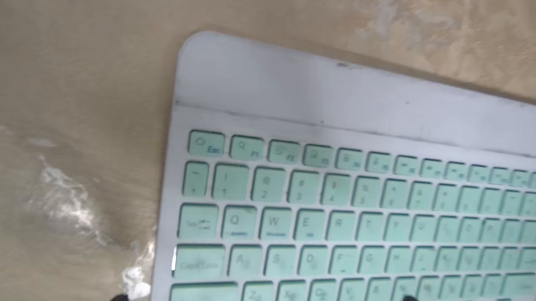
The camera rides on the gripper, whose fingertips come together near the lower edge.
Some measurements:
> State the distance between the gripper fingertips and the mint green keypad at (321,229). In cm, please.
4.8 cm
